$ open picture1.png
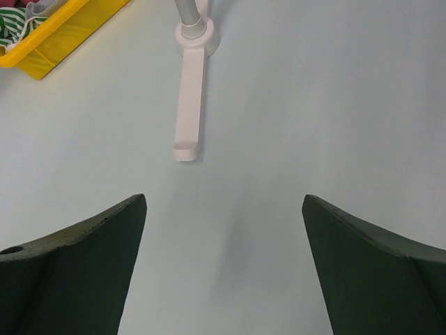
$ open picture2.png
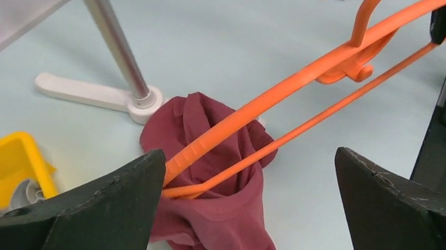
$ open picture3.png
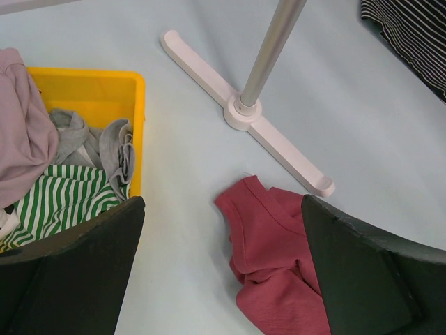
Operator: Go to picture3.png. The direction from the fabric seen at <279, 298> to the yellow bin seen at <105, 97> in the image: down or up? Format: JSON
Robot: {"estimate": "up"}
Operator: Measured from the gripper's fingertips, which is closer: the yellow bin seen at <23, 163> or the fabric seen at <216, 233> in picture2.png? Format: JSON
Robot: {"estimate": "fabric"}
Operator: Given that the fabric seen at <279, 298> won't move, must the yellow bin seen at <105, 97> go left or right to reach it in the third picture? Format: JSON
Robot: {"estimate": "right"}
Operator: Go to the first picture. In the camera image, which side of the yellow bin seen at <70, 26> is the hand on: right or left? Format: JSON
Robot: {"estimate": "right"}
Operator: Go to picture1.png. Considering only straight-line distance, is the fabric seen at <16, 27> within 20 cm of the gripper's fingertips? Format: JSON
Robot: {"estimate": false}
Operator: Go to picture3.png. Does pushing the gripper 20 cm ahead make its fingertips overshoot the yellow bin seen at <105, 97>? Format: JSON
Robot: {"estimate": false}
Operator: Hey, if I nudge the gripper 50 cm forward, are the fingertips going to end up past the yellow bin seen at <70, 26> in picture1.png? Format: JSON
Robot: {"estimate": true}
